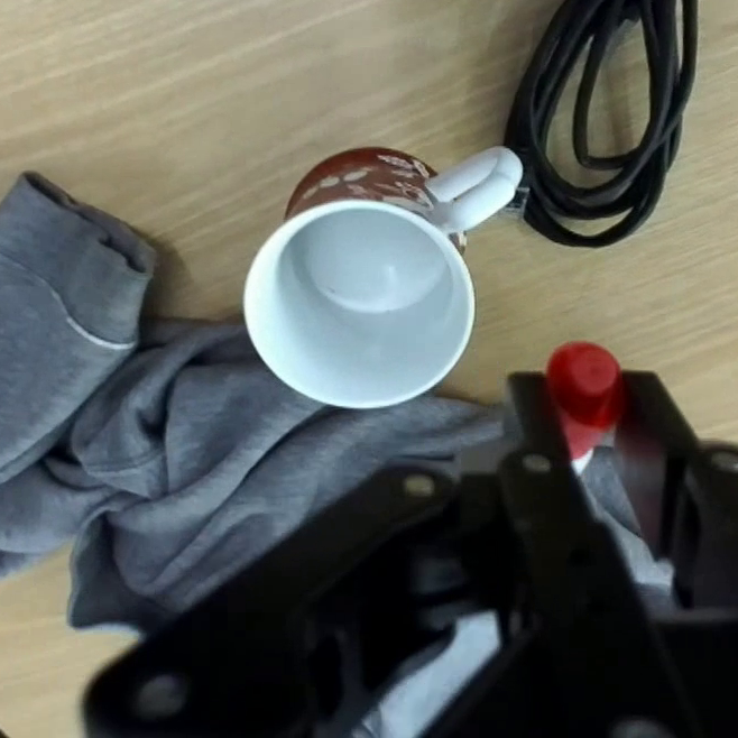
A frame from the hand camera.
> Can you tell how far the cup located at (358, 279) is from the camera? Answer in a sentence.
From the lens, the cup located at (358, 279) is about 41.4 centimetres away.
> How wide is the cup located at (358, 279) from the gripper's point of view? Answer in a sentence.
The real-world width of the cup located at (358, 279) is close to 8.3 centimetres.
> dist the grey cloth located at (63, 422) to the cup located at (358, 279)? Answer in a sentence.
The distance from the grey cloth located at (63, 422) to the cup located at (358, 279) is 16.4 centimetres.
